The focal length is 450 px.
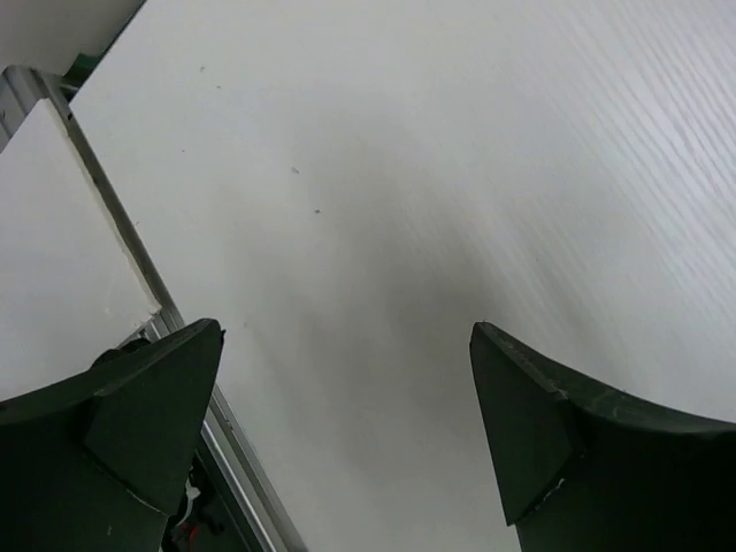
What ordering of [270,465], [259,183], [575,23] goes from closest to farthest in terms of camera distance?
[575,23] → [259,183] → [270,465]

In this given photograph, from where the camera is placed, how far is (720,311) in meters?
0.191

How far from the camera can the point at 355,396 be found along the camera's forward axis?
27.0 centimetres

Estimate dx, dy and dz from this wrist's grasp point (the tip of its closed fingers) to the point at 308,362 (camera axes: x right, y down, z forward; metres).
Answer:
(-0.026, 0.034, 0.130)

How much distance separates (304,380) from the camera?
283 millimetres

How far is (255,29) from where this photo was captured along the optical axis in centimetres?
26.0

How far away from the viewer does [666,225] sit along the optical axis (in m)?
0.194

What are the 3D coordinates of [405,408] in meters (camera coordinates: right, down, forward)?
(0.026, 0.073, 0.258)

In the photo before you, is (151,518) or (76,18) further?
(76,18)

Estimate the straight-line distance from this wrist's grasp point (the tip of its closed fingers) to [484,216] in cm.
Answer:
11.2

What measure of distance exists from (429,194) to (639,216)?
3.79 inches

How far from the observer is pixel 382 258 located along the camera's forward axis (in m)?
0.250

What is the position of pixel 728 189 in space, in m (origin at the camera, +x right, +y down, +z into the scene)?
(0.152, -0.038, 0.184)

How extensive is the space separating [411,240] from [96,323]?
0.864 feet

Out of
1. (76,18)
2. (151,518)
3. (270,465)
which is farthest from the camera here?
(76,18)

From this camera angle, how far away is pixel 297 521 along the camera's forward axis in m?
0.303

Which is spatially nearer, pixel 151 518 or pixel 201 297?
pixel 151 518

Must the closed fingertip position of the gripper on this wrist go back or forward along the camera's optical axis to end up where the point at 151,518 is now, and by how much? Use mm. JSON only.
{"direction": "back", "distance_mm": 45}

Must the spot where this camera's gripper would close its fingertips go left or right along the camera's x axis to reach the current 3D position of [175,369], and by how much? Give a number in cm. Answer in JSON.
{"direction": "left", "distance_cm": 4.3}

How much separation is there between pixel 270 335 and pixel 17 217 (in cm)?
25.8

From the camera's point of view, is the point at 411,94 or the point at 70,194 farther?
the point at 70,194

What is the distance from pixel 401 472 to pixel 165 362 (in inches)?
7.61

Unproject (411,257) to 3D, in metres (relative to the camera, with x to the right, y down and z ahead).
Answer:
(0.028, -0.013, 0.243)

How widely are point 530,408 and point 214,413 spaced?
273mm

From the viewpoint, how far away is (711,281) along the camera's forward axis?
0.190 metres

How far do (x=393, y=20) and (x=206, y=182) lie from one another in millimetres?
149

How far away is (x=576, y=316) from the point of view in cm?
21.4
